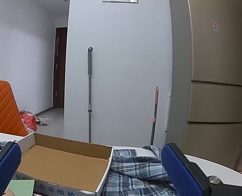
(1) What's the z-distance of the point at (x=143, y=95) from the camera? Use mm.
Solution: 1457mm
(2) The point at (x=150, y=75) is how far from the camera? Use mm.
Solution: 1436mm
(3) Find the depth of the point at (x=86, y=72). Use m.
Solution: 1.436m
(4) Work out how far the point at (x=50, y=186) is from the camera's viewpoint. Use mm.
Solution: 242mm
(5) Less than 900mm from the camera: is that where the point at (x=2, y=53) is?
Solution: no
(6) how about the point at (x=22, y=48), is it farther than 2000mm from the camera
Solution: yes
